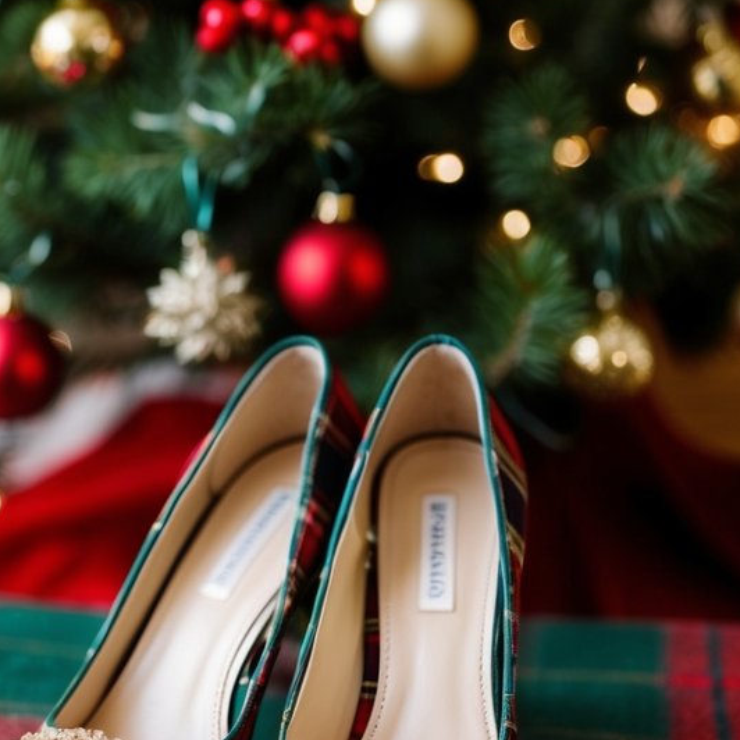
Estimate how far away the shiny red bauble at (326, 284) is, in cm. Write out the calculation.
Edge pixels: (276, 275), (389, 275)
Physical size ≈ 6.8 cm
Size in pixels = 389 − 276 = 113 px
Focal length ≈ 1320 px
Depth = focal length × physical size / size in pixels = 1320 × 6.8 / 113 = 79.4 cm
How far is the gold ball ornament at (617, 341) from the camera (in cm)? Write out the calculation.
Edge pixels: (610, 289), (610, 392)
Physical size ≈ 6.5 cm
Size in pixels = 392 − 289 = 103 px
Depth = focal length × physical size / size in pixels = 1320 × 6.5 / 103 = 83.3 cm
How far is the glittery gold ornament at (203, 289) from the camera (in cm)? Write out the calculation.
Edge pixels: (160, 272), (249, 346)
Physical size ≈ 6.9 cm
Size in pixels = √((249 − 160)² + (346 − 272)²) = 116 px
Depth = focal length × physical size / size in pixels = 1320 × 6.9 / 116 = 78.5 cm
